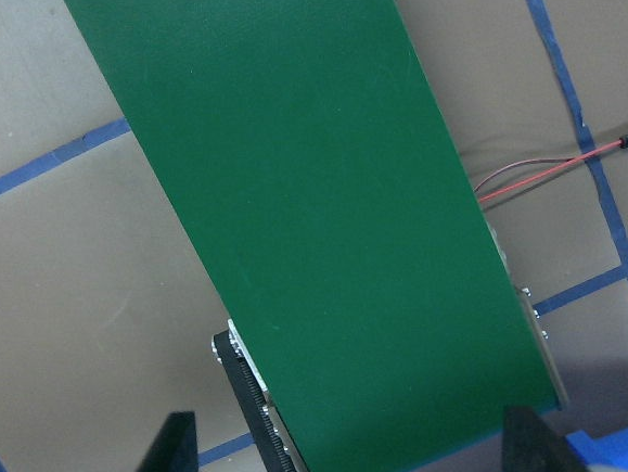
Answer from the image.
Question: Point (69, 420) is how far from the camera? Measure in metres. Answer in JSON.
Answer: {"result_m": 0.367}

Question: How far are point (311, 37) and point (308, 166) from each other? Measure in metres. Answer in JSON.
Answer: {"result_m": 0.065}

Question: So how far is point (99, 461) from point (548, 430)? Measure in metres. Answer in JSON.
Answer: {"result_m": 0.350}

Question: I'm trying to tell which is farther from the camera, point (359, 276) or point (548, 430). Answer in JSON.
Answer: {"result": "point (359, 276)"}

Question: Could you estimate how far point (99, 461) is from the camera? Measure in metres. Answer in JSON.
Answer: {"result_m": 0.373}

